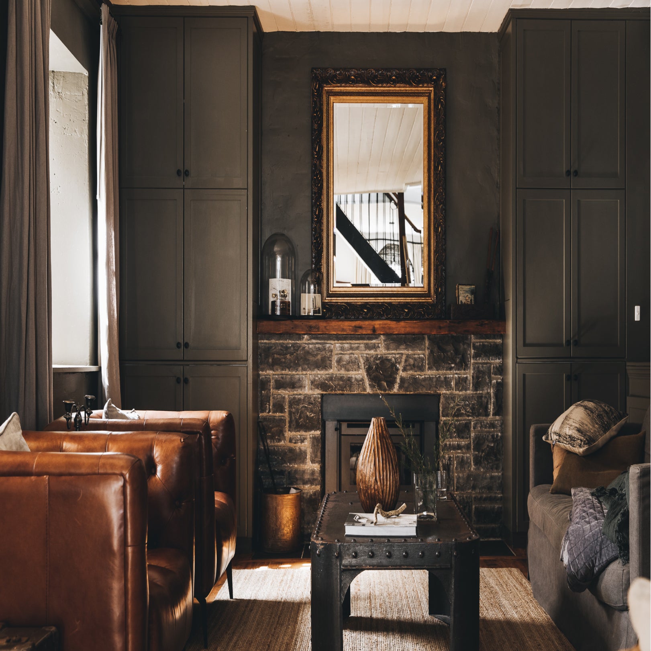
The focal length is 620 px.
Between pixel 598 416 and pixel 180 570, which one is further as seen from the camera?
pixel 598 416

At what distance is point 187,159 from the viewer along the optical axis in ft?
12.0

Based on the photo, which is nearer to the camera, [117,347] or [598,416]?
[598,416]

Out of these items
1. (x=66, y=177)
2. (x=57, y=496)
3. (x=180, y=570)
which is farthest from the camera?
(x=66, y=177)

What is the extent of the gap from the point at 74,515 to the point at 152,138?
8.92ft

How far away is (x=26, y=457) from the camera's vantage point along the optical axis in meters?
1.53

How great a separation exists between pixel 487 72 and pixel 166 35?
1.99 metres

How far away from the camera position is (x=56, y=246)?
3.22 m

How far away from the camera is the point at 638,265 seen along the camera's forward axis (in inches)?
145

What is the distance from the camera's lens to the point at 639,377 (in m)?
3.52

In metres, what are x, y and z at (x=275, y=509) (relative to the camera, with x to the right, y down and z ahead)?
(-0.28, 1.05, 3.56)

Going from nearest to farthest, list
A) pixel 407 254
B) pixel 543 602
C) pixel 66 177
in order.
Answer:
pixel 543 602
pixel 66 177
pixel 407 254

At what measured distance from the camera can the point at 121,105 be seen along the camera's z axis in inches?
145

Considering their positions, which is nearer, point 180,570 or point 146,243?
point 180,570

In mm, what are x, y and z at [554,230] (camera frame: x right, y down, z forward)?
(1354, -564, 3680)

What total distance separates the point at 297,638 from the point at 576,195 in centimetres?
284

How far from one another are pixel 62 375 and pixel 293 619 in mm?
1577

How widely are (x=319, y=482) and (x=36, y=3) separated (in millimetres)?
2841

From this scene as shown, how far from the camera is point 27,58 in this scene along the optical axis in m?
2.45

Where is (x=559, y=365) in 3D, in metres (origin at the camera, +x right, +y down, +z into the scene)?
(1.37, 0.23, 3.65)

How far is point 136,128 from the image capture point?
12.0 ft

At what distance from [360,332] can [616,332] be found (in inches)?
59.3

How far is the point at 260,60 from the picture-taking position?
12.9 feet
